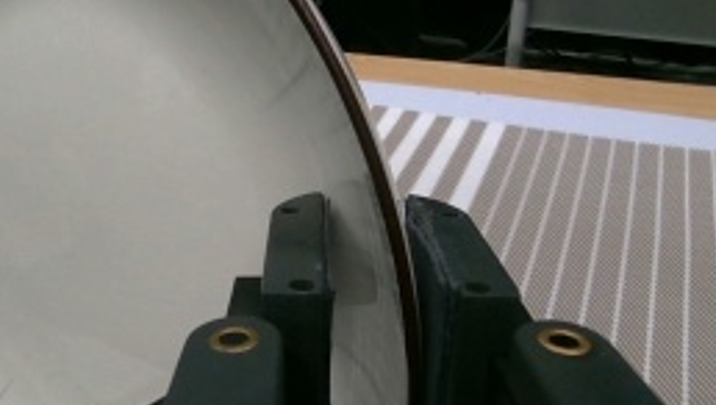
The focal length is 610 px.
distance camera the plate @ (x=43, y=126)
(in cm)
I'd say 14.6cm.
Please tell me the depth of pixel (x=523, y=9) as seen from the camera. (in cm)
Maybe 157.4cm.
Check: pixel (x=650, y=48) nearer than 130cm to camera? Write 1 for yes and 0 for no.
0
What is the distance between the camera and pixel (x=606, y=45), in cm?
I'd estimate 176.0cm.
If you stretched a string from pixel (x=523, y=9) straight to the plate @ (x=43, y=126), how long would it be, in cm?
I'd say 158.1cm.
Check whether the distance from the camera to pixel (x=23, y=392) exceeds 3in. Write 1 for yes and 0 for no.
1
